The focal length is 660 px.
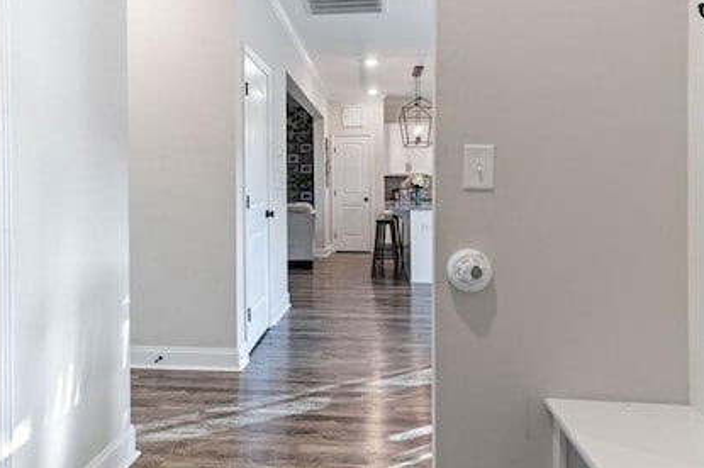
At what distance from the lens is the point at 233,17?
12.9 ft

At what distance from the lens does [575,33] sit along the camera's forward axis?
1800 millimetres

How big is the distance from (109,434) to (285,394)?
126 cm

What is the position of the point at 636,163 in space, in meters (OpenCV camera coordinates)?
(0.73, -0.18, 1.80)

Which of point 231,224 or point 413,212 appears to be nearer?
point 231,224

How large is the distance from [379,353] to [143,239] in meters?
1.72

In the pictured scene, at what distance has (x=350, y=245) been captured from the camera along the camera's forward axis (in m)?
11.7

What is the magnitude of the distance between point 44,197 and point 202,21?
236 centimetres

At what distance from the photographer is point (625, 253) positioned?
1806mm

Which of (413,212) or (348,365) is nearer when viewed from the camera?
(348,365)

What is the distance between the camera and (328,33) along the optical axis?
657 cm

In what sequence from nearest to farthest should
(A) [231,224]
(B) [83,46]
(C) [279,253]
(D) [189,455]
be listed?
(B) [83,46], (D) [189,455], (A) [231,224], (C) [279,253]

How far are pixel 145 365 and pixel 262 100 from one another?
2.16 metres

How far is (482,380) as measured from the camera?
5.99ft

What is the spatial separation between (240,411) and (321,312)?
274 centimetres

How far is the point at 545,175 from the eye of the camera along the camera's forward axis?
1.81 metres

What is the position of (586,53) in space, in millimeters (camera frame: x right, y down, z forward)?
(600, -467, 1801)

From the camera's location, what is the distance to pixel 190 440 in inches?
110

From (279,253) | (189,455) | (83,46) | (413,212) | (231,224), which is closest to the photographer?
(83,46)

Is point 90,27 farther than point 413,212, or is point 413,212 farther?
point 413,212

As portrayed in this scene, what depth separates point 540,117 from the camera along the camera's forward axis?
181cm

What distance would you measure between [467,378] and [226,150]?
2.53 metres

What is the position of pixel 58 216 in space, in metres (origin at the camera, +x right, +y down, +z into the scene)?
(-0.91, -0.06, 1.97)
